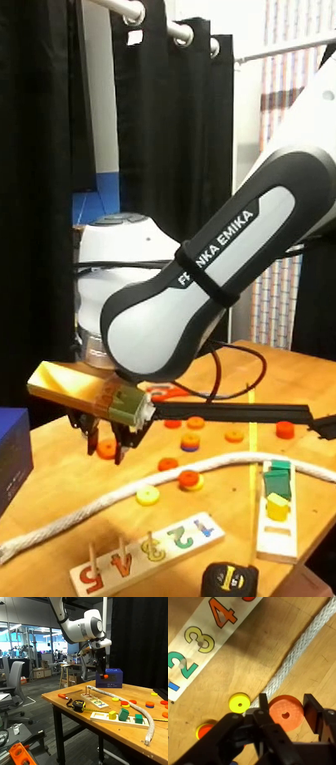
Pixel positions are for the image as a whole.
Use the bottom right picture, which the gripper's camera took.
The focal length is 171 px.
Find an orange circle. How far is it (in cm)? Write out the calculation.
Location: (284, 705)
Edge pixels: (274, 698), (300, 724)
Size in pixels = √((300 - 274)² + (724 - 698)²) = 37 px
True size ≈ 3.6 cm
Depth = focal length · true size / size in pixels = 171 · 3.6 / 37 = 16.6 cm
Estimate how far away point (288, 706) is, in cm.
16.5
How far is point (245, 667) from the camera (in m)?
0.28
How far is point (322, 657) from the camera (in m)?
0.29
